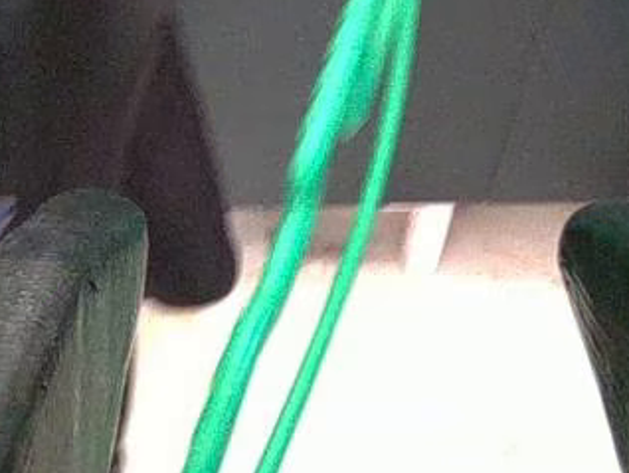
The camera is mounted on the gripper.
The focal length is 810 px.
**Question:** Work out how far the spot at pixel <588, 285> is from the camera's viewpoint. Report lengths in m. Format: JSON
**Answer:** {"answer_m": 0.09}

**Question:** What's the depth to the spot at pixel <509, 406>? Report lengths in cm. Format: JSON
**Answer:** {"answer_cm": 98}

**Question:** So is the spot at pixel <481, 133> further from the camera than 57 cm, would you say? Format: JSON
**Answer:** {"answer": true}

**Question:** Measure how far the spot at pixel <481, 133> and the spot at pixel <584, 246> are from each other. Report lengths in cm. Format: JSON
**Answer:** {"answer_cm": 73}

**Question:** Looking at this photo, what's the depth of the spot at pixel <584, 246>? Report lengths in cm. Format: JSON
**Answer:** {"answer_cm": 9}

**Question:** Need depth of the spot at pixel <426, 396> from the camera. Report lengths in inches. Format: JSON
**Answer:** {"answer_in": 38}

